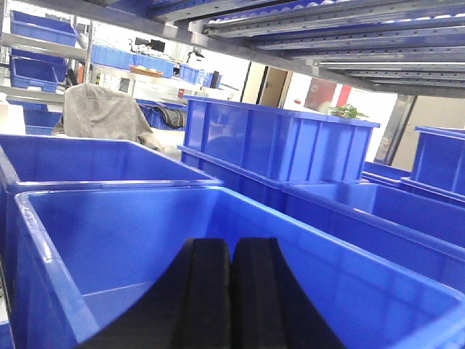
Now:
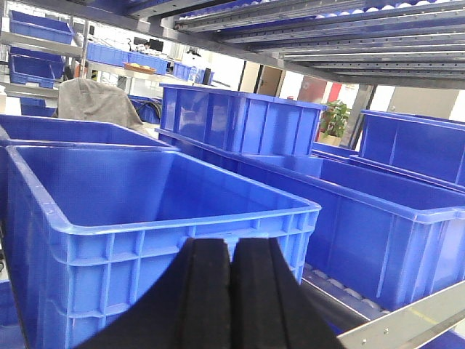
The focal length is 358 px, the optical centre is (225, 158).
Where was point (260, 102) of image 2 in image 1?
[312, 122]
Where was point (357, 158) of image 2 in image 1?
[411, 181]
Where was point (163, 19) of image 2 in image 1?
[190, 23]
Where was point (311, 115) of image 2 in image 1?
[363, 134]
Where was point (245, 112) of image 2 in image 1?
[295, 133]
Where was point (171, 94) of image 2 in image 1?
[198, 108]
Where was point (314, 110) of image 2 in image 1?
[367, 128]
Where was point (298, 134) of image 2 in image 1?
[349, 156]
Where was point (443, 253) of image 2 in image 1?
out of view
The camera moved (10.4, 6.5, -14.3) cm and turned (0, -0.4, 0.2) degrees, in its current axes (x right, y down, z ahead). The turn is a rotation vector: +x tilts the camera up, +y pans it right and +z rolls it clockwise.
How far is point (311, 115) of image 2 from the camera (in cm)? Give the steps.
Match in image 1: (363, 134)
Lens distortion: small
Without the rotation = (363, 134) rotated by (0, 0.4, -0.2) degrees = (366, 133)
Parallax in x = 366 − 311 = 55 px
Pixels from centre = 366 − 225 = 141 px
Depth = (focal length × move right − pixels from centre × move ahead) / parallax = (358 × 10.4 − 141 × (-14.3)) / 55 = (3723.2 − (-2016.3)) / 55 = 5739.5 / 55 = 104.4 cm
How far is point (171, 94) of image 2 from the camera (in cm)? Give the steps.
Match in image 1: (198, 108)
Lens distortion: small
Without the rotation = (198, 108) rotated by (0, 0.4, -0.2) degrees = (200, 108)
Parallax in x = 200 − 171 = 29 px
Pixels from centre = 200 − 225 = -25 px
Depth = (focal length × move right − pixels from centre × move ahead) / parallax = (358 × 10.4 − (-25) × (-14.3)) / 29 = (3723.2 − 357.5) / 29 = 3365.7 / 29 = 116.1 cm
